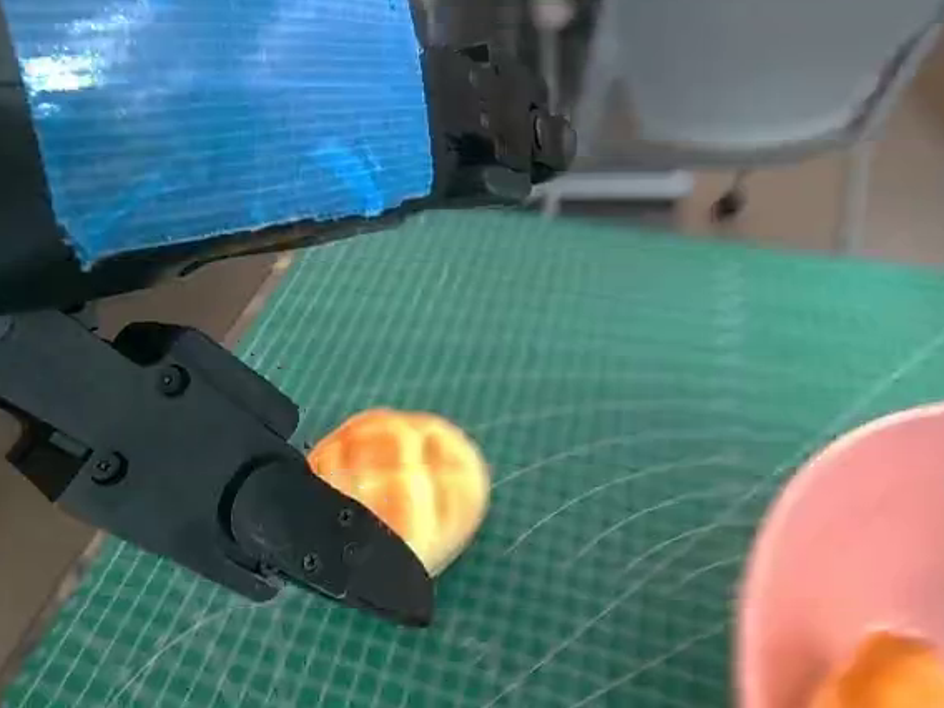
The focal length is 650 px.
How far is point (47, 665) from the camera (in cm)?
25.0
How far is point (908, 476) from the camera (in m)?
0.213
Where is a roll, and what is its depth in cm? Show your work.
Location: (403, 486)
Edge pixels: (350, 417), (477, 531)
Size in the image = sqrt((477 - 350)**2 + (531 - 417)**2) = 171 px
Physical size ~ 7.1 cm
Distance from the camera = focal length * physical size / size in the image = 650 * 7.1 / 171 = 27.0 cm
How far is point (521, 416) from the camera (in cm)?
32.8
